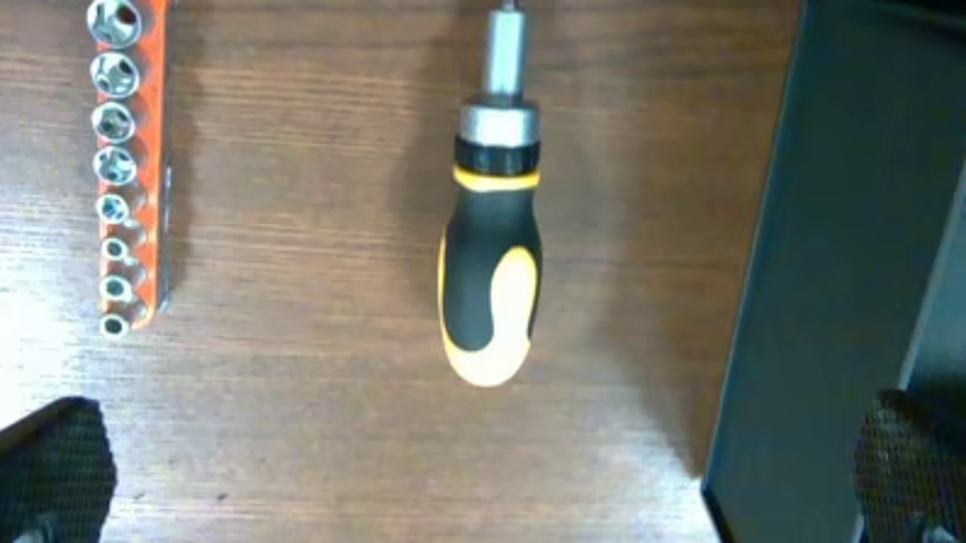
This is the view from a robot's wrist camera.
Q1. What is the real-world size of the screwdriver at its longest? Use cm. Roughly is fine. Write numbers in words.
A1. Eleven centimetres

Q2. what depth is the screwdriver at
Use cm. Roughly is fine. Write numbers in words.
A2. Twenty-two centimetres

